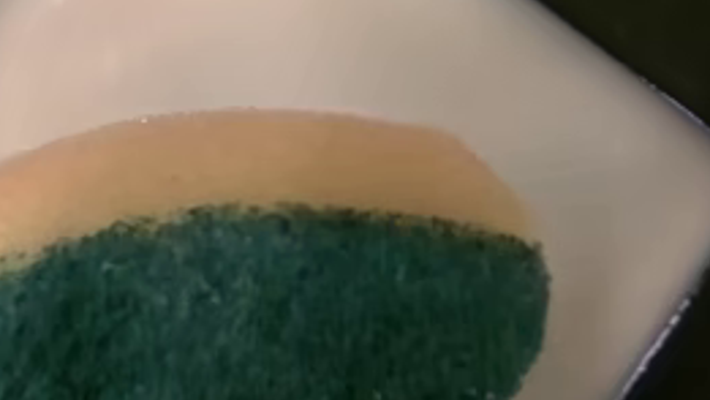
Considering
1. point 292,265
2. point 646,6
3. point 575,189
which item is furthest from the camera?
point 575,189

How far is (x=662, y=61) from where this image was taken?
18.2 cm

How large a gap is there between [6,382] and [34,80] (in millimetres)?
118

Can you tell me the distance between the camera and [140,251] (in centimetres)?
6.3

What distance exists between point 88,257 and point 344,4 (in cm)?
12.5

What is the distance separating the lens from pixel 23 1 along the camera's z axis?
16.5 cm

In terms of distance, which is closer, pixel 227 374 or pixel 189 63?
pixel 227 374

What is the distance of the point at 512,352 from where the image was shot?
0.073m

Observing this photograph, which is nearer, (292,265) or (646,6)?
(292,265)

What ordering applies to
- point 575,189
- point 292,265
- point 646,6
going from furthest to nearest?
point 575,189 → point 646,6 → point 292,265

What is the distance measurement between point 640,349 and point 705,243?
2.7 centimetres

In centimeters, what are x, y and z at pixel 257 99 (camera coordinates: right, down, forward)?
(-2.0, -2.0, 17.7)

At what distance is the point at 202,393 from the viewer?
2.62 inches

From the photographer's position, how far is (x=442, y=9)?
0.183 meters

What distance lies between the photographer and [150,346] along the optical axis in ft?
0.213

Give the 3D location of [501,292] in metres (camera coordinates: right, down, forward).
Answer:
(0.011, 0.007, 0.071)

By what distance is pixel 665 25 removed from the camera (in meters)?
0.171

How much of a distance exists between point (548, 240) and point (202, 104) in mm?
78

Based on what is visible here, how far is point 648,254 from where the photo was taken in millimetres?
197

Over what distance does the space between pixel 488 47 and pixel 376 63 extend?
2.3 cm

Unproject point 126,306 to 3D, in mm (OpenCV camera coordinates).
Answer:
(-17, 8, 64)

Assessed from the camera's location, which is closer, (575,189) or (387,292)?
(387,292)
